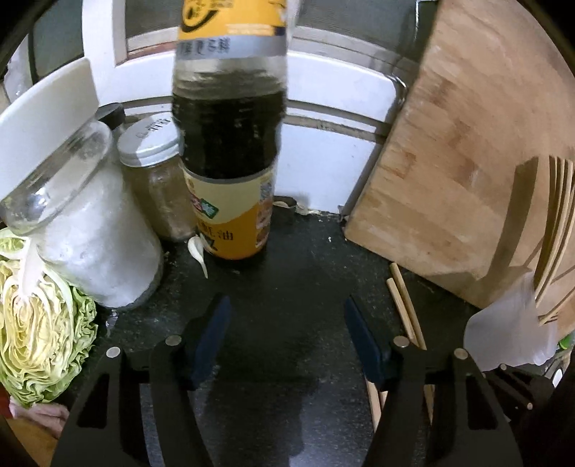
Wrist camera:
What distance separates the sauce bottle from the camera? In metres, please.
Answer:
0.088 m
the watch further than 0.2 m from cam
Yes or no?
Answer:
not in frame
